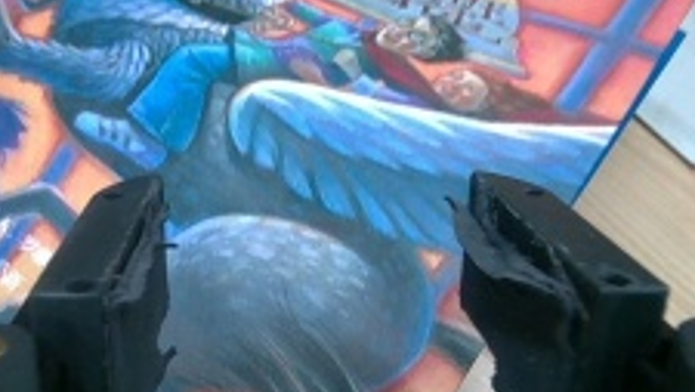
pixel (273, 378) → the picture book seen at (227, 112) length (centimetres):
6.3
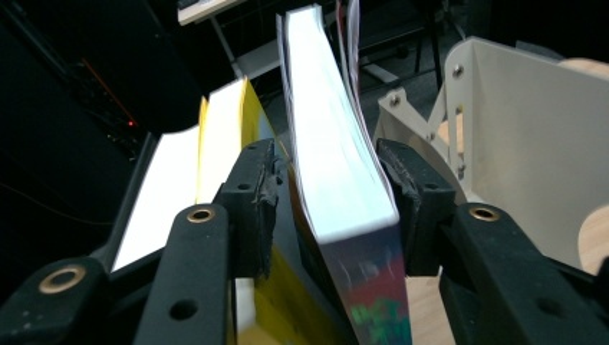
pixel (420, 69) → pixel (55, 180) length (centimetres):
184.2
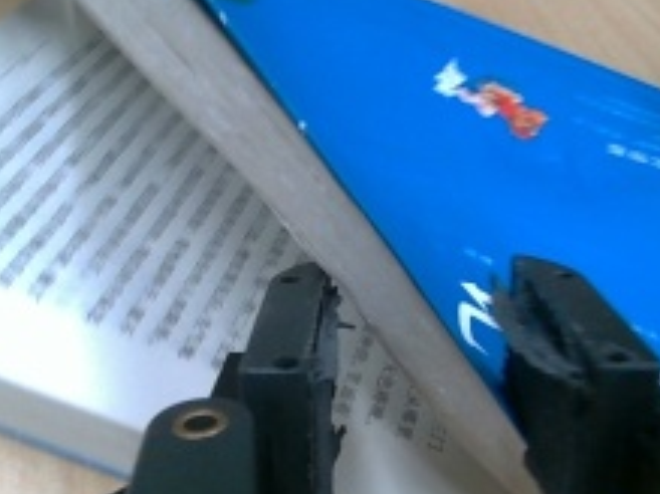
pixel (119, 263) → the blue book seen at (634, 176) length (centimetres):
14.2
